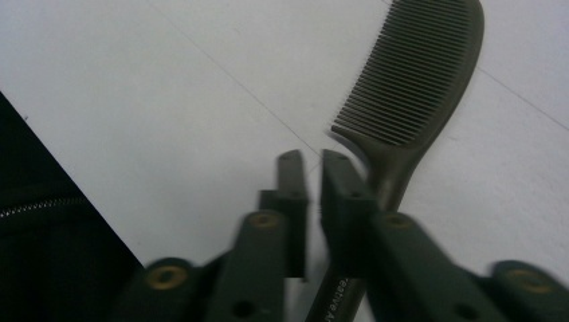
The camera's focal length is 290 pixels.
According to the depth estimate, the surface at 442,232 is six inches from the camera.
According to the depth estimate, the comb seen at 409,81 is six inches from the camera.
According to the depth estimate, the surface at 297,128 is six inches from the camera.
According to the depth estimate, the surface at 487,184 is six inches from the camera.
